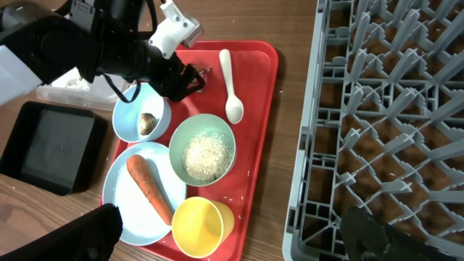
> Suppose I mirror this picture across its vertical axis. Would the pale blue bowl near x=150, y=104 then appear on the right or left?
Right.
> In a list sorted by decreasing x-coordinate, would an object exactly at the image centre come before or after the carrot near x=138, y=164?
Before.
